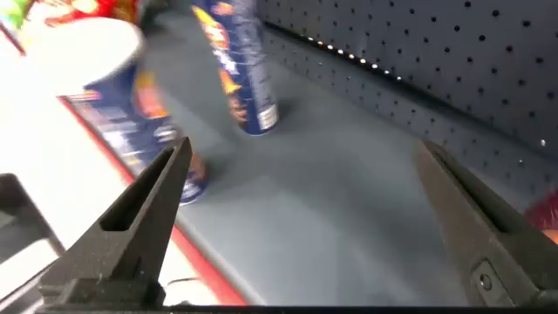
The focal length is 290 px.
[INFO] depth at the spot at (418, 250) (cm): 32.1
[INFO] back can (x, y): (248, 71)
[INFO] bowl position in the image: Not in this picture.
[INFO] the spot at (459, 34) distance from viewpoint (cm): 31.1
